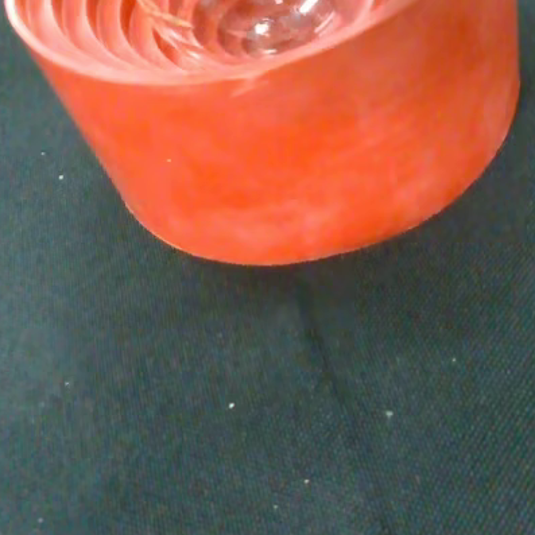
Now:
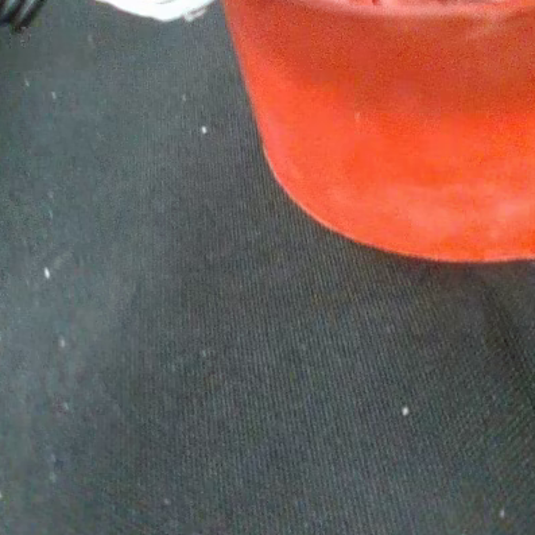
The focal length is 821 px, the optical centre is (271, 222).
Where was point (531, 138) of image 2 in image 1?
[310, 163]
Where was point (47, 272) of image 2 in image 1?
out of view
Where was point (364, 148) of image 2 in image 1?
[179, 185]
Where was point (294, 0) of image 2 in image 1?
[87, 74]
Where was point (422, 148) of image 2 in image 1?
[224, 181]
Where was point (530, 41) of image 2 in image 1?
[282, 91]
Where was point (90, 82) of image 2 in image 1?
out of view
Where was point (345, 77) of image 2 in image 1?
[145, 131]
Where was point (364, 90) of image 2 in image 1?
[163, 141]
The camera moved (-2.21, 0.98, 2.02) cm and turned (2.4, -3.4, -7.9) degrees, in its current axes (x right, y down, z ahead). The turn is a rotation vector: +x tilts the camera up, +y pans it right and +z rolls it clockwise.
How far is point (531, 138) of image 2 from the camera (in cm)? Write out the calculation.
Same point in image 1: (310, 163)
Lens distortion: small
Corrected for the turn = (310, 163) rotated by (-2.4, 3.4, 7.9) degrees = (364, 206)
Parallax in x = 364 − 531 = -167 px
Pixels from centre = 364 − 271 = 93 px
Depth = (focal length × move right − pixels from centre × move ahead) / parallax = (821 × (-2.21) − 93 × 2.02) / (-167) = (-1814.41 − 187.86) / (-167) = -2002.27 / (-167) = 12.0 cm
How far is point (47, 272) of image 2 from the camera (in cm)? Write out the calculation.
Same point in image 1: out of view, so can't triangulate
Depth by eye ≈ 16.0 cm
